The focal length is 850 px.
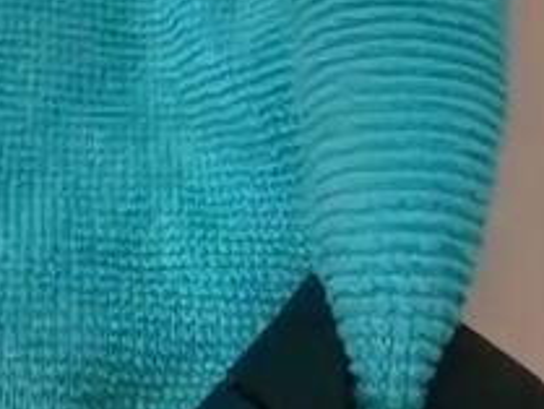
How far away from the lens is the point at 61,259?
4.62 inches

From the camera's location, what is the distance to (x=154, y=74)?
0.418 ft

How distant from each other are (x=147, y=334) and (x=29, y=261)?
0.75 inches

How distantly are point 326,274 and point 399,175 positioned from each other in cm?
1.3

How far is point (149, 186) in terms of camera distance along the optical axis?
4.84 inches

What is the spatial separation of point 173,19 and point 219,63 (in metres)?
0.011

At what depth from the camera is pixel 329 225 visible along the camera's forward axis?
0.094 meters

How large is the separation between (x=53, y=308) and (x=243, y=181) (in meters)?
0.032

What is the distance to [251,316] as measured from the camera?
4.62 inches

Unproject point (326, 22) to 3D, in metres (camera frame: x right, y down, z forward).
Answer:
(0.007, -0.022, 0.100)

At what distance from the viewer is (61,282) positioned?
0.116 meters

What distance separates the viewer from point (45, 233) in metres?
0.118

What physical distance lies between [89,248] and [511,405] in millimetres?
67

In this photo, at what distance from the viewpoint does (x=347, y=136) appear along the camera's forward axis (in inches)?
3.77

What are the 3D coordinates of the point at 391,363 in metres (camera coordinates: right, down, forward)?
(0.011, 0.015, 0.082)

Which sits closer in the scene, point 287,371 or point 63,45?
point 287,371

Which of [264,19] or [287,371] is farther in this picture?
[264,19]

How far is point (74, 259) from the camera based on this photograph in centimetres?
11.8

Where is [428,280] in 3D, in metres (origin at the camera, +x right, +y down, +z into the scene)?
(0.016, 0.008, 0.088)

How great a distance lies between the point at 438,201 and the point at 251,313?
0.037 metres
